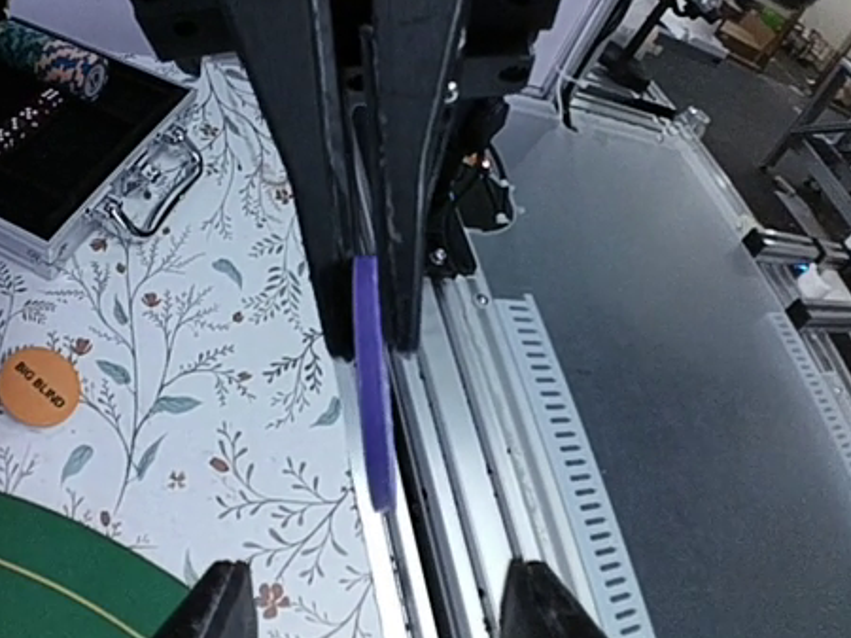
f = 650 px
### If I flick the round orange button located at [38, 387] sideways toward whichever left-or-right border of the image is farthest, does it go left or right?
Right

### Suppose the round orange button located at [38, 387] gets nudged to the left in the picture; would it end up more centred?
No

